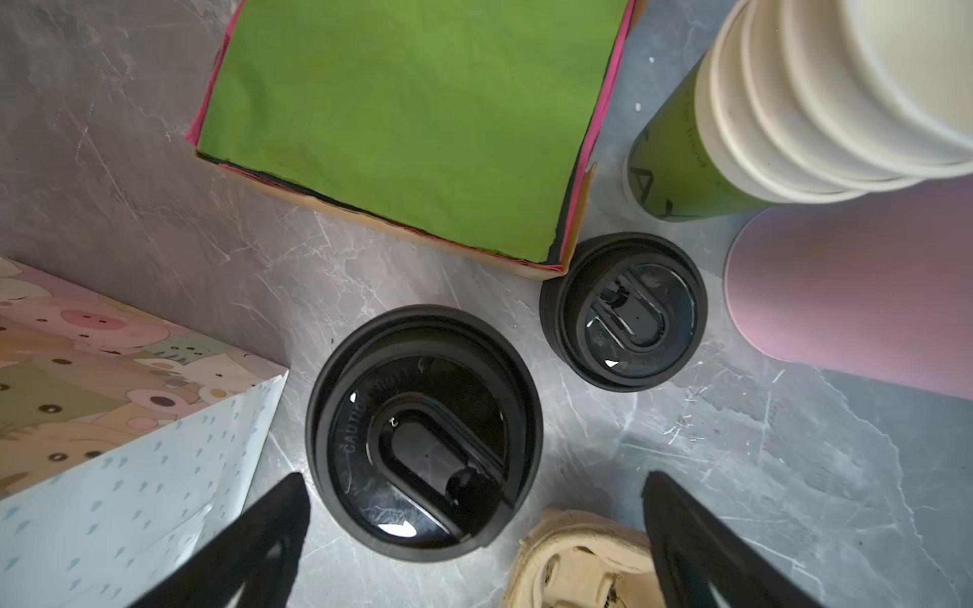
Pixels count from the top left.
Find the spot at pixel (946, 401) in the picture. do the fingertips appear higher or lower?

Lower

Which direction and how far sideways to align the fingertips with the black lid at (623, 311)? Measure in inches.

3.1 inches right

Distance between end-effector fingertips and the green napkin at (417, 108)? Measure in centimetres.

About 18.6 centimetres

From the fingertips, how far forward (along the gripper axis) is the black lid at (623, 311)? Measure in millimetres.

About 103 millimetres

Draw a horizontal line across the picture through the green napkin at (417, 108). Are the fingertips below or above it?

Below

